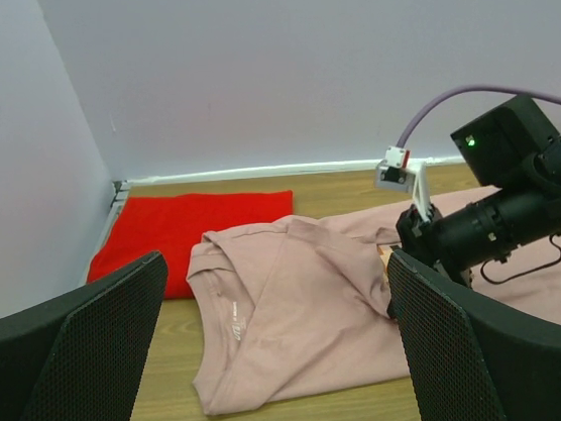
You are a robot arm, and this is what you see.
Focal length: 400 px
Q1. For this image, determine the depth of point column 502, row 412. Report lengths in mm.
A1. around 69 mm

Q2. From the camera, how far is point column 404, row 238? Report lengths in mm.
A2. around 393 mm

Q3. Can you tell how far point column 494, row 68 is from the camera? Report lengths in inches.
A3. around 26.0 in

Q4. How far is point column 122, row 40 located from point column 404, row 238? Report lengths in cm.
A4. around 51.7 cm

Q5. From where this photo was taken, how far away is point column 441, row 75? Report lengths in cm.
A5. around 66.6 cm

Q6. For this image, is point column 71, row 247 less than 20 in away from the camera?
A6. no

